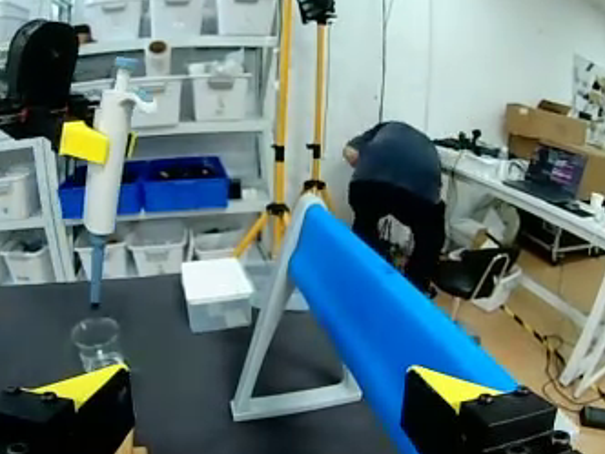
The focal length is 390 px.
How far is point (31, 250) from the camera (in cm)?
189.4
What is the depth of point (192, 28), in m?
1.618
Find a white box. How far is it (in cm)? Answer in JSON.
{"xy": [215, 285], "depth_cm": 61.0}
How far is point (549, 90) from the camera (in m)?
2.761
